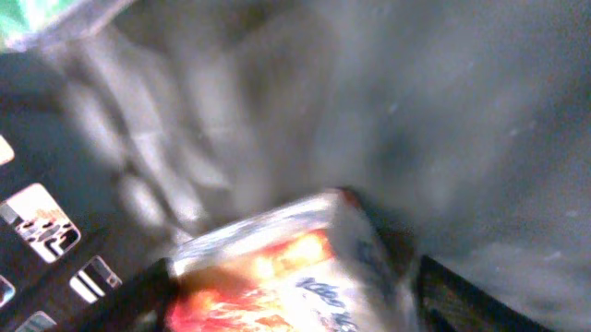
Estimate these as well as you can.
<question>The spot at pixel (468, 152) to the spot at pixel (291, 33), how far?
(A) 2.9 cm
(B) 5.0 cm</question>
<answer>B</answer>
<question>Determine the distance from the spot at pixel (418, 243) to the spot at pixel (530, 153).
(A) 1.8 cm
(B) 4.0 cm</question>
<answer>B</answer>
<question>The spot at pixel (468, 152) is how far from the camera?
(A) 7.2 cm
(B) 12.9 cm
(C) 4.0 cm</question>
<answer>A</answer>
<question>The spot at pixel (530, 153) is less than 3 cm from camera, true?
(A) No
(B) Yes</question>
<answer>A</answer>
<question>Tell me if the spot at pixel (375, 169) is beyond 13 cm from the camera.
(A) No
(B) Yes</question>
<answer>A</answer>
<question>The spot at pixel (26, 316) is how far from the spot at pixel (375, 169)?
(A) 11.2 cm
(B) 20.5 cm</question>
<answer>A</answer>
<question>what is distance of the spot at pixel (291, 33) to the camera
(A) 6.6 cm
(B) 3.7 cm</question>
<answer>A</answer>
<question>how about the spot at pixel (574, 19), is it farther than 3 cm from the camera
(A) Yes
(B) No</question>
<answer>A</answer>
